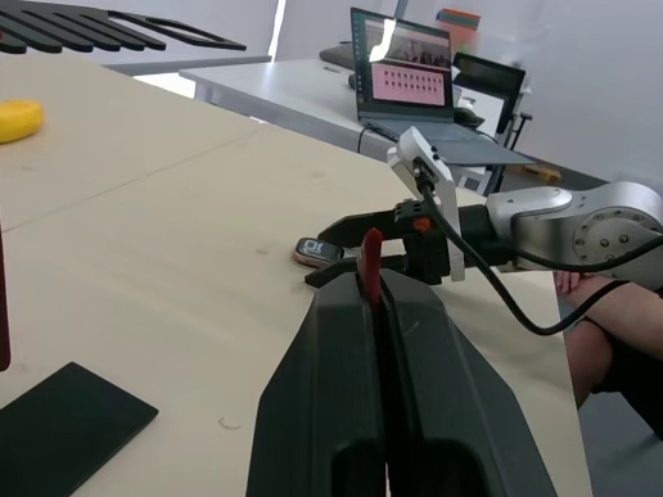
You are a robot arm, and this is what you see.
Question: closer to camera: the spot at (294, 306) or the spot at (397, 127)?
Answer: spot at (294, 306)

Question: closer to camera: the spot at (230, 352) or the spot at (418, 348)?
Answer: spot at (418, 348)

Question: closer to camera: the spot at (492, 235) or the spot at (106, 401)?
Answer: spot at (106, 401)

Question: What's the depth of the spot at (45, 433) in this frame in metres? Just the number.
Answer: 0.215

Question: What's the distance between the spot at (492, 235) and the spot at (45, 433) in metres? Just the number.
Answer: 0.306

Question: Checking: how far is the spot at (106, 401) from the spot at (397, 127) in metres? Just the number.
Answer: 0.882

